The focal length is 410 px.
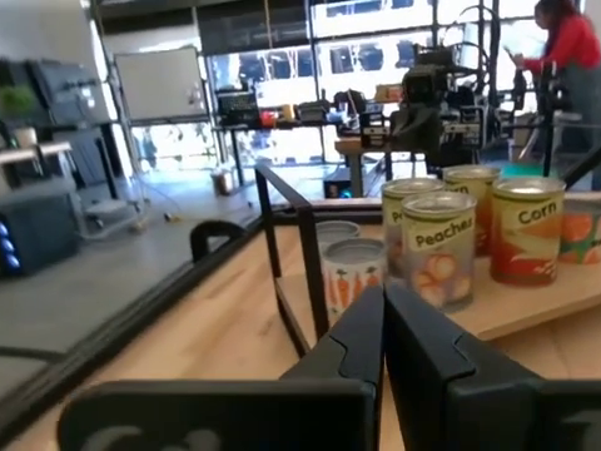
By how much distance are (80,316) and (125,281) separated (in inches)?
18.26

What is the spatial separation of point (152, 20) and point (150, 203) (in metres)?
2.016

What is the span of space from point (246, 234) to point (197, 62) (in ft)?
14.412

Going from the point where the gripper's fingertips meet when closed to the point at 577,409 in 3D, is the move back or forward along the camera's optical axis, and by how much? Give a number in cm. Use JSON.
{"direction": "back", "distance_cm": 7.5}

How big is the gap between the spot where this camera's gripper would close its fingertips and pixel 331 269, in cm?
26.8

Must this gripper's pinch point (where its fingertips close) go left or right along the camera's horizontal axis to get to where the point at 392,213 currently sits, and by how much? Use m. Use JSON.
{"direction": "right", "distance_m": 0.076}

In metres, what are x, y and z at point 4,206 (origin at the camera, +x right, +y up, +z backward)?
(-2.080, 0.136, -3.085)

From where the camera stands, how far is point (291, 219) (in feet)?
2.701

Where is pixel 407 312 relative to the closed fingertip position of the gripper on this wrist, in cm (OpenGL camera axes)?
(0.0, 0.2, 2.6)

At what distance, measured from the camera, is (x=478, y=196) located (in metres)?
0.439

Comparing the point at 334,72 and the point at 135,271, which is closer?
the point at 135,271

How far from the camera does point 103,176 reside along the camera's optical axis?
454.8 cm

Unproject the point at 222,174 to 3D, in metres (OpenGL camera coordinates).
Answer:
(-0.917, 0.606, -4.985)

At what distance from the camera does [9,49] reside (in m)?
3.924

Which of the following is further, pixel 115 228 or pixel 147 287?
pixel 115 228

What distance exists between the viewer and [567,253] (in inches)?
16.46

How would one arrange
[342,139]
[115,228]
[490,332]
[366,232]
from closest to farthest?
[490,332] < [366,232] < [342,139] < [115,228]

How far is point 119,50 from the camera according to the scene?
479.5 centimetres

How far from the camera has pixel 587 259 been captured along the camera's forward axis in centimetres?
41.4

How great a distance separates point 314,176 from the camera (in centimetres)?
486.6

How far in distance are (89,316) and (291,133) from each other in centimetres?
313.2

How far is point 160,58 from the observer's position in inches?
182.19

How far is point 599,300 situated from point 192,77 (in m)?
4.869

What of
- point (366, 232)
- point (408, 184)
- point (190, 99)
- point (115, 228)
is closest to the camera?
point (408, 184)

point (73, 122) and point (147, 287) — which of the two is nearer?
point (147, 287)

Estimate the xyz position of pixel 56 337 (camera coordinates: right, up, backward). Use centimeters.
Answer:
(-128.2, -59.6, -227.7)

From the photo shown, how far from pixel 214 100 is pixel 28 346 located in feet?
10.525
